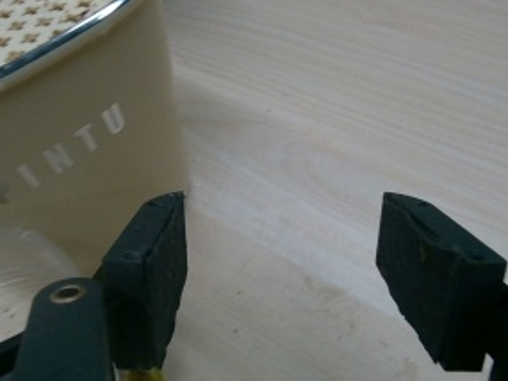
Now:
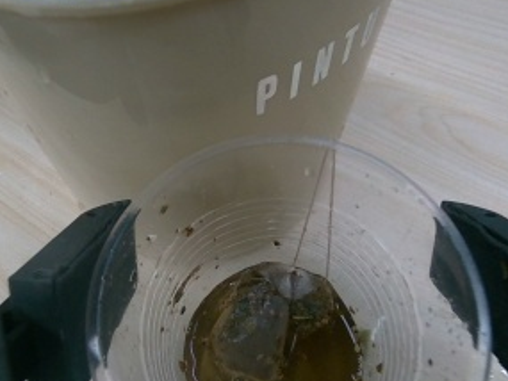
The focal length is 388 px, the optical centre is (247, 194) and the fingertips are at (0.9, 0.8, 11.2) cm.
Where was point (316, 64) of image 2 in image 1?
[49, 161]
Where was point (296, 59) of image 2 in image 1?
[15, 165]
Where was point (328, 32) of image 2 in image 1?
[44, 140]
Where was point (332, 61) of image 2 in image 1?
[71, 154]
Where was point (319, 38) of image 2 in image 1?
[35, 145]
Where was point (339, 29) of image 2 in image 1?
[58, 135]
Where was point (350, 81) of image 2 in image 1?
[122, 156]
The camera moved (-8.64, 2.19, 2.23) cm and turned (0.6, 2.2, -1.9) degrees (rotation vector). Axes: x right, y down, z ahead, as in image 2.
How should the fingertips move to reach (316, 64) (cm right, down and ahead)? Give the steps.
Match in image 1: (49, 161)
Lens distortion: small
Without the rotation = (49, 161) rotated by (-0.6, -2.2, 1.9) degrees = (31, 158)
Disparity in x = 31 - 316 = -285 px
Pixels from centre = 31 - 247 = -216 px
Depth = (focal length * move right - pixels from centre * move ahead) / disparity = (388 * (-8.64) - (-216) * 2.23) / (-285) = (-3352.32 - (-481.68)) / (-285) = -2870.64 / (-285) = 10.1 cm
Right of the camera = (x - centre x) * depth / focal length = (316 - 247) * 10.1 / 388 = 1.8 cm
Down from the camera = (y - centre y) * depth / focal length = (64 - 194) * 10.1 / 388 = -3.4 cm
Offset = (right, down, depth) - fingertips = (1.8, -3.4, 10.1) - (0.9, 0.8, 11.2) = (0.9, -4.2, -1.1) cm
If I closed now, would that point be between the fingertips? no
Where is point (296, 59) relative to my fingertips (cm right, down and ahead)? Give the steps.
Match in image 1: (15, 165)
Lens distortion: small
Without the rotation = (15, 165) rotated by (-0.6, -2.2, 1.9) degrees = (-4, 160)
Disparity in x = -4 - 296 = -300 px
Pixels from centre = -4 - 247 = -251 px
Depth = (focal length * move right - pixels from centre * move ahead) / disparity = (388 * (-8.64) - (-251) * 2.23) / (-300) = (-3352.32 - (-559.73)) / (-300) = -2792.59 / (-300) = 9.3 cm
Right of the camera = (x - centre x) * depth / focal length = (296 - 247) * 9.3 / 388 = 1.2 cm
Down from the camera = (y - centre y) * depth / focal length = (59 - 194) * 9.3 / 388 = -3.2 cm
Offset = (right, down, depth) - fingertips = (1.2, -3.2, 9.3) - (0.9, 0.8, 11.2) = (0.3, -4.0, -1.9) cm
If I closed now, would that point be between the fingertips? no
